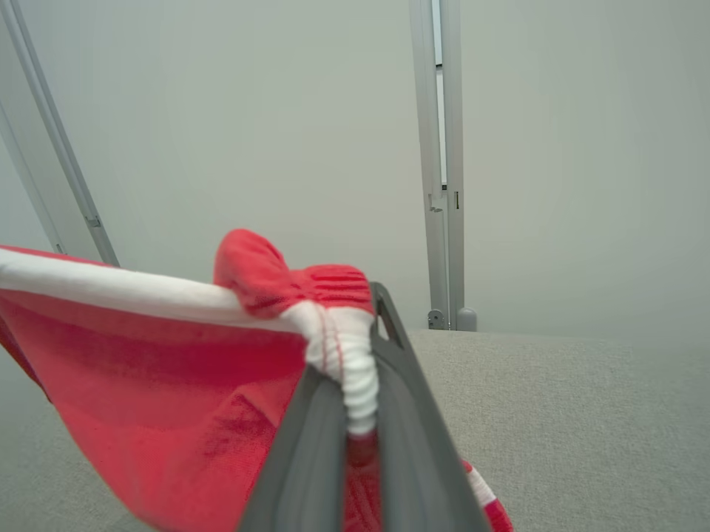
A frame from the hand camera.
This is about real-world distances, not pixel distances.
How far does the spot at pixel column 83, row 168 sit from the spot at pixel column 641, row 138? approx. 130.4 centimeters
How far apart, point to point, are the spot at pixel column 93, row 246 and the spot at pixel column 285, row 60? approx. 82.4 centimeters
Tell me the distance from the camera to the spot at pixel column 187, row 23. approx. 74.1 centimeters
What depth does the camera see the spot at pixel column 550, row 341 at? approx. 49.4 centimeters
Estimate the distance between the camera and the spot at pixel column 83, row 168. approx. 100.3 centimeters
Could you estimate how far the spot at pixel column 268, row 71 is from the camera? approx. 72.6 centimeters
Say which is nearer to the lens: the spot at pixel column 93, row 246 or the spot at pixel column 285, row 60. the spot at pixel column 285, row 60
